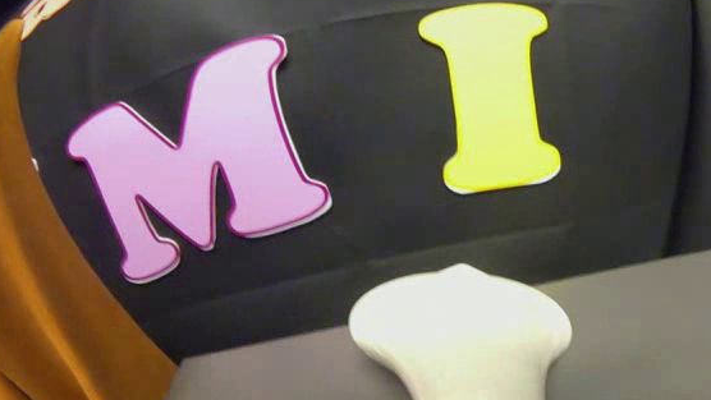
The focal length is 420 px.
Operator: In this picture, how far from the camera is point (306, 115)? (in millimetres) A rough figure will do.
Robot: approximately 570 mm
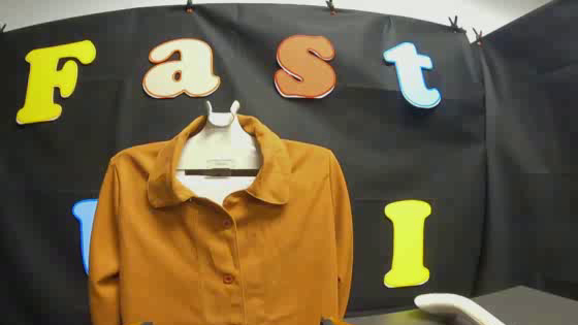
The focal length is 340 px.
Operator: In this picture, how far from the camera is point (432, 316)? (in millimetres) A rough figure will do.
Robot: approximately 566 mm
